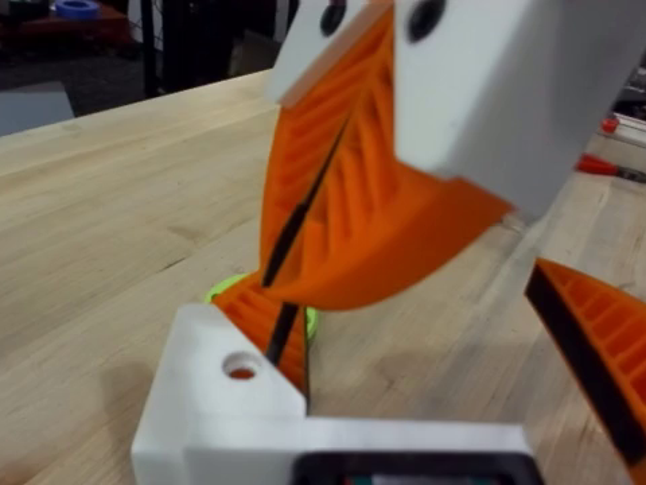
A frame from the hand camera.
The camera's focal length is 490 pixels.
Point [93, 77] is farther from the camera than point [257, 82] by 185.9 centimetres.
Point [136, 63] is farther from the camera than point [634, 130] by 221.6 centimetres.
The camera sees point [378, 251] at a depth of 12.4 centimetres.
